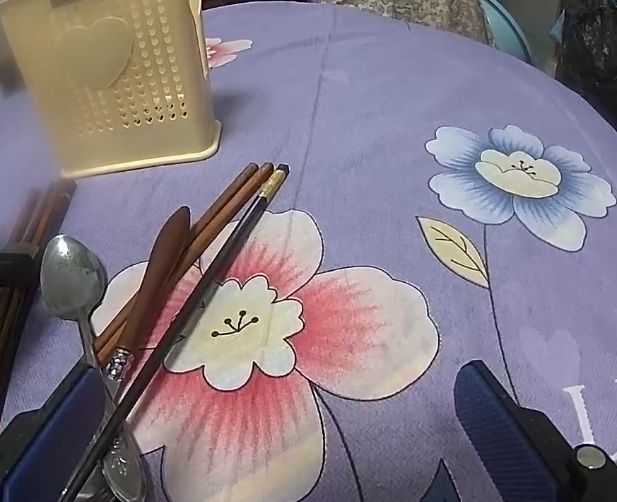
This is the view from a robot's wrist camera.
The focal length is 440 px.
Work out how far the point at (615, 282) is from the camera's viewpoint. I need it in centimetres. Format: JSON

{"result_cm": 19.6}

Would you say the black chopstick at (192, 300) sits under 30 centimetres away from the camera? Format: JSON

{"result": true}

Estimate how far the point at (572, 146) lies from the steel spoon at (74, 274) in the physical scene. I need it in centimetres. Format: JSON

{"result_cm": 36.4}

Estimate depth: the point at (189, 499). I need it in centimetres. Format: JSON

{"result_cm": 13.5}

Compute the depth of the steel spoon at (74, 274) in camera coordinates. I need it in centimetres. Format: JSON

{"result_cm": 20.5}

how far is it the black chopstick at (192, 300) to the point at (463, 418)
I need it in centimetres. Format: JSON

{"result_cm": 13.3}

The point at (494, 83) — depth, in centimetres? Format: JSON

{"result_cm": 39.4}

